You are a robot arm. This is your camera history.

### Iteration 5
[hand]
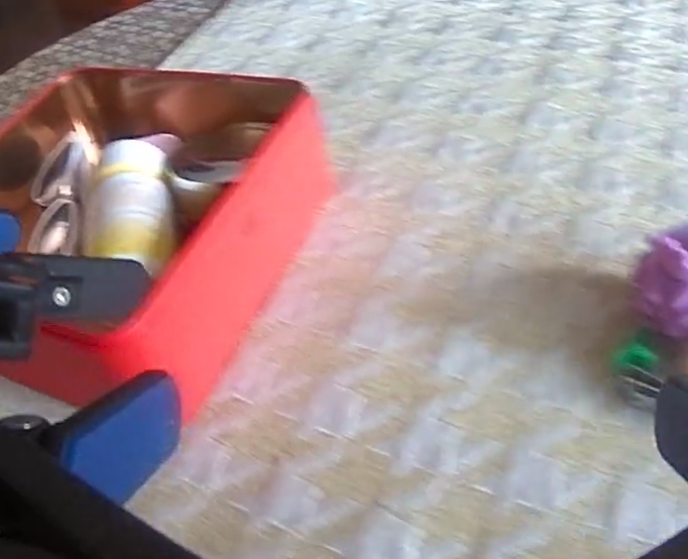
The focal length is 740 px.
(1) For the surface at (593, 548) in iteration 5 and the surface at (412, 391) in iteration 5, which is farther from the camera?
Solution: That's the surface at (412, 391) in iteration 5.

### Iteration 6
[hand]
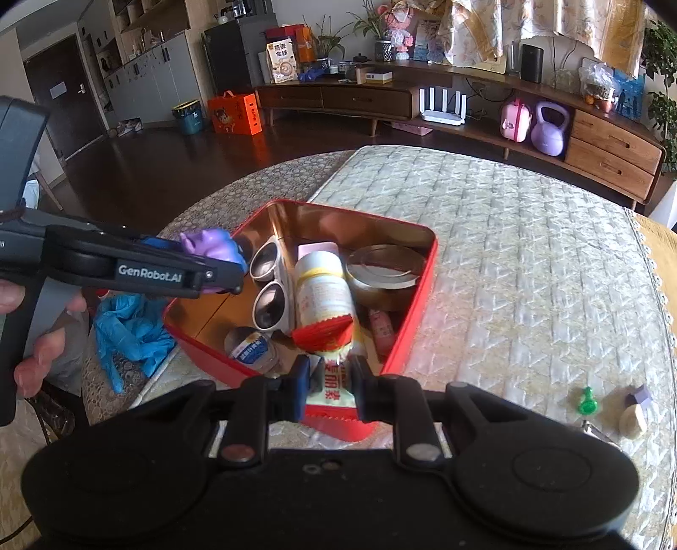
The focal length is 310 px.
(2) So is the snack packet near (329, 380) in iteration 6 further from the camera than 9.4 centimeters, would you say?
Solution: yes
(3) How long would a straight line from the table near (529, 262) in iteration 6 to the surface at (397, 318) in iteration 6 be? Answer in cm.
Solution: That's roughly 18.6 centimeters.
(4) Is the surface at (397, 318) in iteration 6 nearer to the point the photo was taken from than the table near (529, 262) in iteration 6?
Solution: yes
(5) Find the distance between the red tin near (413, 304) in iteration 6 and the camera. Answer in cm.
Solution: Estimated at 21.4 centimeters.
